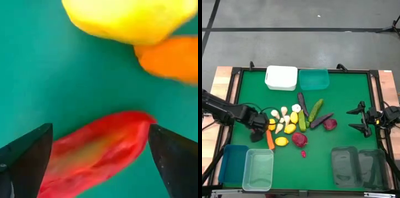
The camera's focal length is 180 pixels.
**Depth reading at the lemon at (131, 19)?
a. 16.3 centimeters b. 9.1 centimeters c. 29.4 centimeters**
b

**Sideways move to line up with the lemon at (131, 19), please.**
Right: 1.3 centimeters

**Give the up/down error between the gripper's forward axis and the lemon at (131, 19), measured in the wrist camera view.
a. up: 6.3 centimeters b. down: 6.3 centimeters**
a

